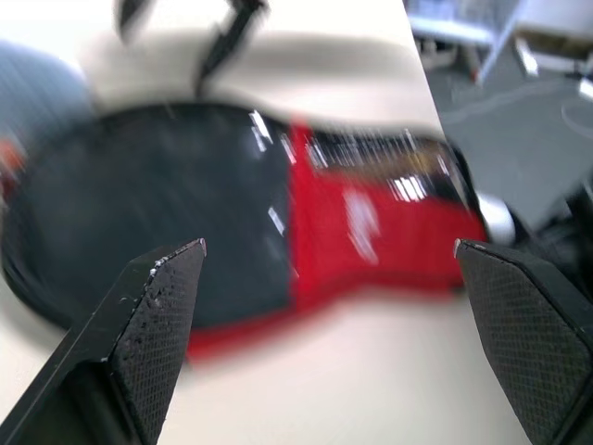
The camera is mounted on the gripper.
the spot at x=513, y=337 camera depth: 3.0 inches
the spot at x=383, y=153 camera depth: 10.6 inches
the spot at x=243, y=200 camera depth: 9.1 inches
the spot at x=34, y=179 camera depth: 8.6 inches
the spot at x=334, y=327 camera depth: 8.0 inches
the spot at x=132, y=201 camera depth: 8.7 inches
